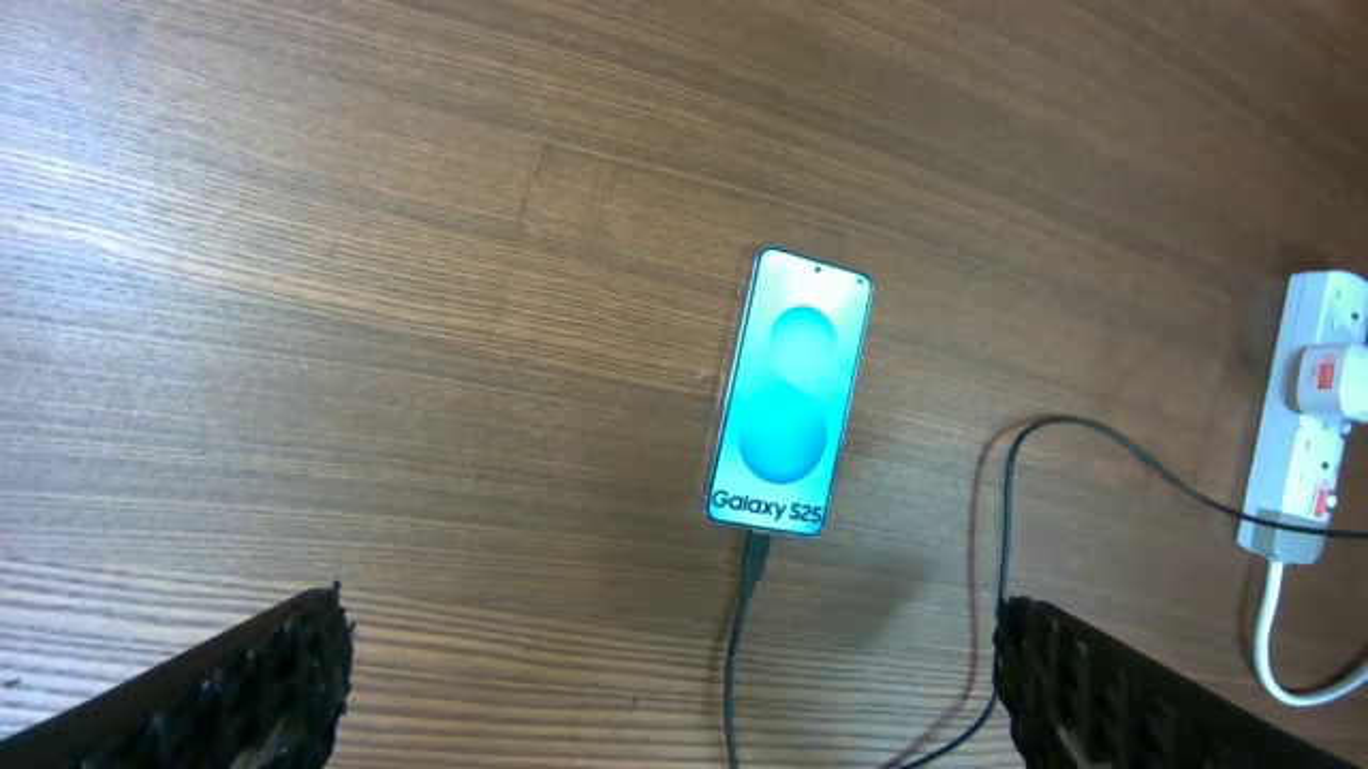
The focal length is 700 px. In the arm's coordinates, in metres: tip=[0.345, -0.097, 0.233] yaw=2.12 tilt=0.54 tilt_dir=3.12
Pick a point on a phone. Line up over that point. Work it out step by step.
Phone: pixel (804, 319)
Spot straight below the gripper: (521, 449)
Gap right in the image: about 0.145 m
Gap up in the image: about 0.067 m
Image right, in the arm's axes = (cos(yaw), sin(yaw)) = (cos(2.12), sin(2.12)) = (-0.522, 0.853)
Image up, in the arm's axes = (-sin(yaw), cos(yaw)) = (-0.853, -0.522)
Move = gap right * image right + gap up * image up = 0.145 * (-0.522, 0.853) + 0.067 * (-0.853, -0.522) = (-0.133, 0.089) m
New position = tip + move = (0.345, -0.097) + (-0.133, 0.089) = (0.212, -0.008) m
Length of the move = sqrt((-0.133)^2 + 0.089^2) = 0.160 m
Already lined up (within 0.02 m)? 0.160 >= 0.02, so no
